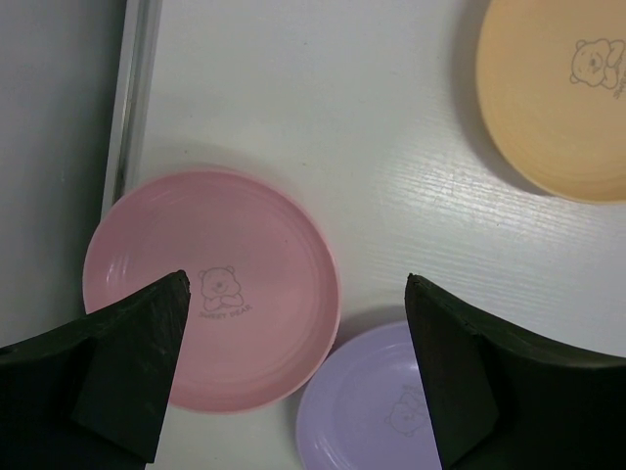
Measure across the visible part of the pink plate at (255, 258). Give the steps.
Actual size ≈ 20.0 cm
Edge pixels: (132, 192), (305, 381)
Apparent size = √((305 - 132)² + (381 - 192)²) = 256 px
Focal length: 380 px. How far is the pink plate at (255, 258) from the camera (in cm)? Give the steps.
Depth = focal length · actual size / apparent size = 380 · 20.0 / 256 = 29.7 cm
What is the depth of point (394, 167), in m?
0.30
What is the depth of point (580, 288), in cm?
31.6
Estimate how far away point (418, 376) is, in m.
0.33
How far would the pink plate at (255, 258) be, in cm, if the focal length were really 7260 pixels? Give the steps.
Depth = focal length · actual size / apparent size = 7260 · 20.0 / 256 = 567.2 cm
